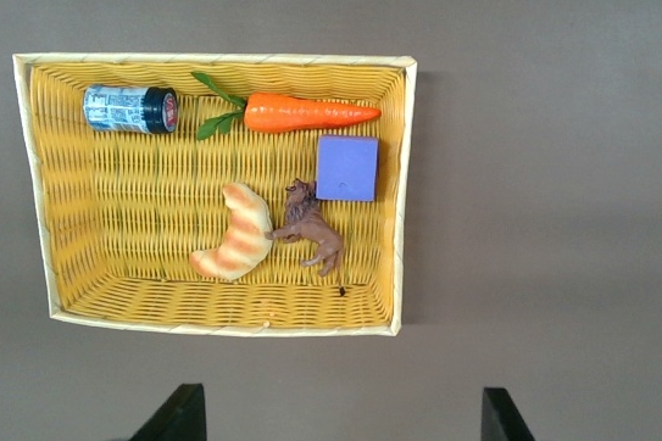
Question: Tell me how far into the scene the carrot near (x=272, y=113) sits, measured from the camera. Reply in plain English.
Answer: Approximately 49.3 cm.

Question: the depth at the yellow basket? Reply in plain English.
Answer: It's roughly 54.7 cm from the lens.

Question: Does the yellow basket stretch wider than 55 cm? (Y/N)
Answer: N

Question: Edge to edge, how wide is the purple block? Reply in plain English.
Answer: Close to 6.0 cm.

